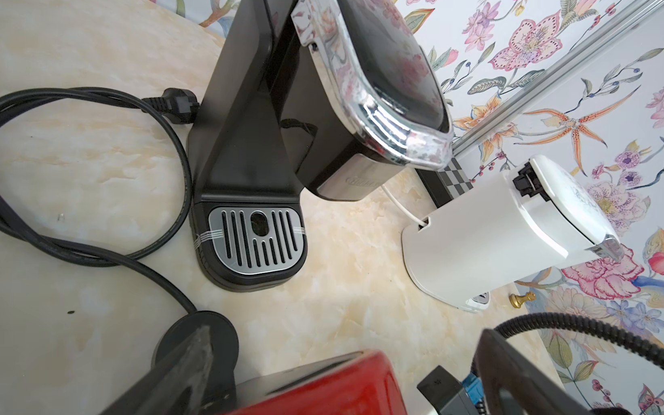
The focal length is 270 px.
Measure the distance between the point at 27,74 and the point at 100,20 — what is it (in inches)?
4.68

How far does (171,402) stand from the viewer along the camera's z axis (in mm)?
78

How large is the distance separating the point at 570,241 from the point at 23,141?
56.0 cm

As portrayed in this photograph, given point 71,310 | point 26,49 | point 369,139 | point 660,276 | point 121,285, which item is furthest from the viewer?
point 660,276

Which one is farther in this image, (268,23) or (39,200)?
(39,200)

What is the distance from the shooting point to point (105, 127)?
0.277m

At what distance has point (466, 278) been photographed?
0.396 meters

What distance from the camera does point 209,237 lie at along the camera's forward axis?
0.262m

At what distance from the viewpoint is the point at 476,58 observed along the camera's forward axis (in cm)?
61.0

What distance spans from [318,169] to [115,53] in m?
0.325

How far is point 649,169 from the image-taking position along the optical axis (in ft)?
1.747

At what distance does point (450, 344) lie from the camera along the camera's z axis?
41.7cm

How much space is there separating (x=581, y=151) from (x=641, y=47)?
23.6cm

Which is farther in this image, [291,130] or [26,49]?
[26,49]

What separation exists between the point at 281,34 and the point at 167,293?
0.216 meters

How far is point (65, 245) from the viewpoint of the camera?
8.50 inches

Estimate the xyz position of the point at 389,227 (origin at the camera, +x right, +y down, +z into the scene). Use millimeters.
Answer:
(100, 31, 463)

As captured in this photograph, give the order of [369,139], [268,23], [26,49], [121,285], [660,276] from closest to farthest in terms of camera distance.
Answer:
[369,139], [268,23], [121,285], [26,49], [660,276]

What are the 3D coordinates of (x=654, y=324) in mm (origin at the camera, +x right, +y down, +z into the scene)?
(634, 215, 512)

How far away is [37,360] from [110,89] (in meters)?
0.228

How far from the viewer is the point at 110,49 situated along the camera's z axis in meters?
0.320

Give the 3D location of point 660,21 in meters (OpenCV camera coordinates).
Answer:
(0.717, -0.379, 0.534)
